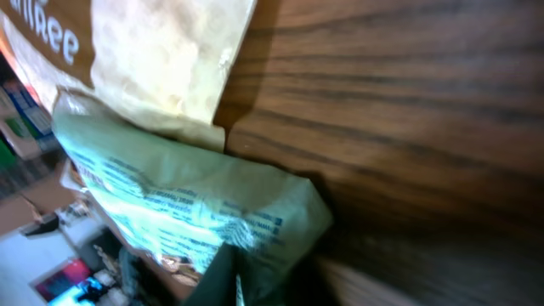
please estimate depth for pixel (400, 53)
Answer:
approximately 0.049 m
I'd like the distance from the camera to pixel (273, 140).
Answer:
approximately 0.085 m
So how far away from us is pixel (271, 235) in this picture?
Answer:
approximately 0.077 m
Tell me how much more distant pixel (461, 279) is than pixel (530, 61).
Answer:
approximately 0.024 m
What depth would a depth sensor at the camera report for pixel (331, 215)?
Answer:
approximately 0.080 m
I want to know how far pixel (443, 252) is from the camera.
Answer:
approximately 0.062 m
